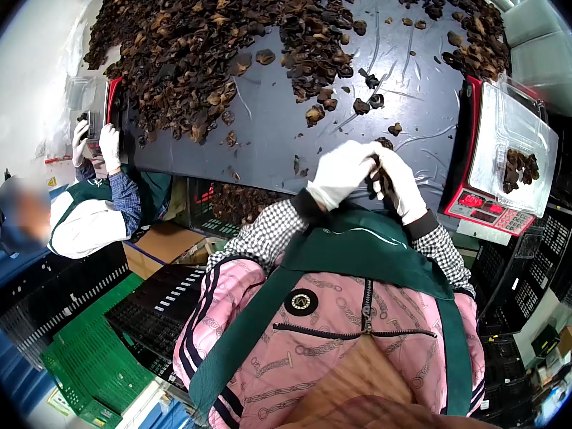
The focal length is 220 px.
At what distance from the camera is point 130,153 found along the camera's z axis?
66.5cm

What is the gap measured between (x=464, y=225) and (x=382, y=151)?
31.3 centimetres

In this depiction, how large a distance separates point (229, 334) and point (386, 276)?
0.602 feet

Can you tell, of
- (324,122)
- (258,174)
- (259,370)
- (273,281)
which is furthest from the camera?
(258,174)

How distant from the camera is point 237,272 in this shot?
0.31 m

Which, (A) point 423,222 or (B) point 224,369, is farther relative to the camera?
(A) point 423,222

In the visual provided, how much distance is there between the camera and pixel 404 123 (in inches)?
15.75

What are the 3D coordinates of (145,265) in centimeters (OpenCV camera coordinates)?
(-103.4, 37.8, 134.7)

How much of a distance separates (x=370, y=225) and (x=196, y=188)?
32.12 inches

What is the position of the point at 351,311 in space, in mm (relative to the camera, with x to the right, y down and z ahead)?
(64, 97, 196)

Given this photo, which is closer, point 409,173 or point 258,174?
point 409,173

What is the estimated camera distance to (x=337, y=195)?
36.8 cm

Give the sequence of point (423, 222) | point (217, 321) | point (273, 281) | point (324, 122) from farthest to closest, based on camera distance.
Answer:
point (324, 122)
point (423, 222)
point (273, 281)
point (217, 321)

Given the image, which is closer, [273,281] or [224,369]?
[224,369]

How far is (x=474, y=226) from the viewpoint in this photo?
0.42 m

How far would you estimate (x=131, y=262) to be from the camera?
140.2 centimetres

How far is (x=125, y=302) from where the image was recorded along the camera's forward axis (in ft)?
2.64

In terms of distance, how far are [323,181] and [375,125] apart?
0.627 feet

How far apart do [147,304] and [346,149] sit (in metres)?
1.00

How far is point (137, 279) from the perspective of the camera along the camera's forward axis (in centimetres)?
136.7

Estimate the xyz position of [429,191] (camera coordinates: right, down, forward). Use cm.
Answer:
(33.9, -5.3, 43.7)

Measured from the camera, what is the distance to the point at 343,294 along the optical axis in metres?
0.21

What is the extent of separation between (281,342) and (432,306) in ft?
0.58
